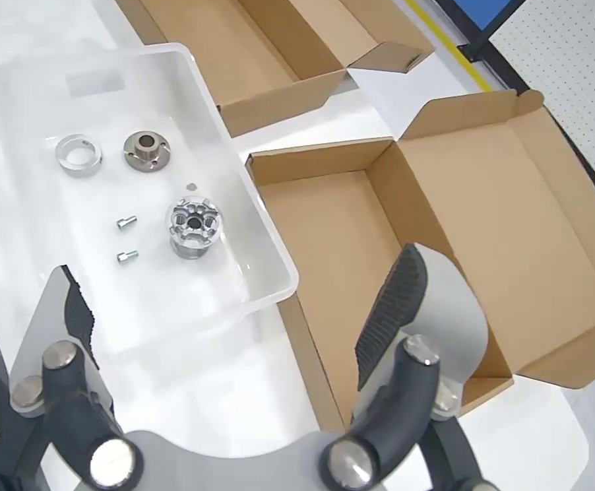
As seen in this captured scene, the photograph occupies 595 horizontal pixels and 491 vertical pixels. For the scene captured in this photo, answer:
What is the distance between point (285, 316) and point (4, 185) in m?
0.331

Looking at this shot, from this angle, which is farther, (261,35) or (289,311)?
(261,35)

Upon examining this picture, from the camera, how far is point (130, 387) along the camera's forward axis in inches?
10.98

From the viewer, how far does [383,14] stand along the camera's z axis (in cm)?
57.3

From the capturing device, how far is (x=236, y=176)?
0.305 m

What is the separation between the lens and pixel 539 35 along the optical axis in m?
1.641

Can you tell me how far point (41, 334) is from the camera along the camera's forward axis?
0.080 meters

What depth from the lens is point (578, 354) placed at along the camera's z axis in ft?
1.220

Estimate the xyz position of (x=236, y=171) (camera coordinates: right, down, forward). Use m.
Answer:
(-0.061, -0.070, 0.302)

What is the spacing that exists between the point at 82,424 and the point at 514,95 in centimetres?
58.2

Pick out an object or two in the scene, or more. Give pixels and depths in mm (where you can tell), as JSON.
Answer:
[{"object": "flanged hub", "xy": [145, 150], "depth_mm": 343}, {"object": "shiny ring", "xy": [78, 154]}, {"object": "clear tray", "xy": [148, 81]}, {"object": "upright slotted spool", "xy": [190, 228], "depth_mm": 299}]

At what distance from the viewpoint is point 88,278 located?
11.49 inches

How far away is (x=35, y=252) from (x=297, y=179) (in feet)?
1.030

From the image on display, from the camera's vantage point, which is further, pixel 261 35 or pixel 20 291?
pixel 261 35

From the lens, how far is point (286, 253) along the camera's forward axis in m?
0.280

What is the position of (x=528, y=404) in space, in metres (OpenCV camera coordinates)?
(0.292, 0.203, 0.441)

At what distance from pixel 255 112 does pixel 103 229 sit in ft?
0.768

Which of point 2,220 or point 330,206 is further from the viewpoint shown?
point 330,206
